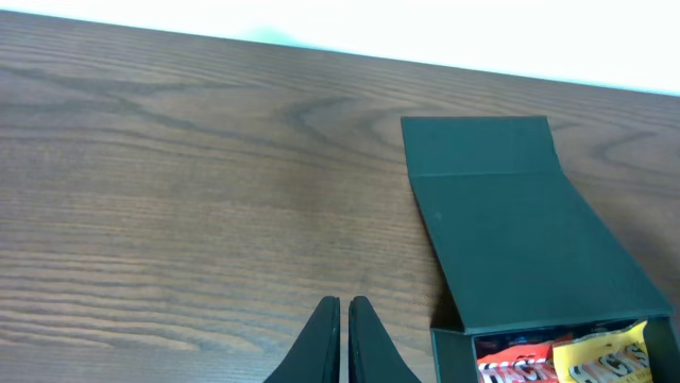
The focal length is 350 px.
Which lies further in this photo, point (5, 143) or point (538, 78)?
point (538, 78)

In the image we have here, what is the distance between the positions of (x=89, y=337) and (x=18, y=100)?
0.265m

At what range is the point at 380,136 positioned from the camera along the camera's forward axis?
0.412 m

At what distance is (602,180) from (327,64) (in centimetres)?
38.0

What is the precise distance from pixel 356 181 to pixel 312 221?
0.222ft

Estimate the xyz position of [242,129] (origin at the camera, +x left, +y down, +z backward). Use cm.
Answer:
(11.3, -7.1, -39.2)

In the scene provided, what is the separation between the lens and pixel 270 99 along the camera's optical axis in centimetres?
40.8

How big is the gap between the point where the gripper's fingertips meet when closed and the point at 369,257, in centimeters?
27.6

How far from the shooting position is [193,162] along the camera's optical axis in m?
0.373

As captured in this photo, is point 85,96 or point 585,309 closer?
point 585,309

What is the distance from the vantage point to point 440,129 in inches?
16.73

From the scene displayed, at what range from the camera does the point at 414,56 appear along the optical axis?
45.8 centimetres

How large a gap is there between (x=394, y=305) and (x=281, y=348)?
4.74 inches

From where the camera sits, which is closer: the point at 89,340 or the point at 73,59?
the point at 89,340

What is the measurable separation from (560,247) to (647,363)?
0.394 ft

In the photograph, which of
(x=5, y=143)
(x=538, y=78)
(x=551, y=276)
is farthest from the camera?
(x=538, y=78)

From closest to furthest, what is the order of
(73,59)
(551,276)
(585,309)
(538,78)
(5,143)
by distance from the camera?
(585,309), (551,276), (5,143), (73,59), (538,78)

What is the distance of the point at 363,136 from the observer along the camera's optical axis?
40.9cm

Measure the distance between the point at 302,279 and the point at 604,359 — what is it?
11.25 inches

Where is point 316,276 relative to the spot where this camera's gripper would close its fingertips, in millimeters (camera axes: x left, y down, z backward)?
(26, 52, -259)

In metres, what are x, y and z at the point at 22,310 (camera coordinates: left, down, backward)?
(0.291, 0.107, -0.311)

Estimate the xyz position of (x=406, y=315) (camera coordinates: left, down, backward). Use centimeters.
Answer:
(-6.6, 12.7, -35.5)

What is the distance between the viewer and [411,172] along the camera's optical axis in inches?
15.82

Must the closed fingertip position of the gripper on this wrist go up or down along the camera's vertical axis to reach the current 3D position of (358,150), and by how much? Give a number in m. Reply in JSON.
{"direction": "up", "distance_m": 0.082}

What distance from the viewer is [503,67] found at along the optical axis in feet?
1.552

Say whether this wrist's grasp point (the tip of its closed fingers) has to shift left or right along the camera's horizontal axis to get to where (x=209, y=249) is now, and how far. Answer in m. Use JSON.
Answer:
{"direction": "left", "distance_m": 0.133}

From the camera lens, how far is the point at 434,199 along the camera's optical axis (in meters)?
0.377
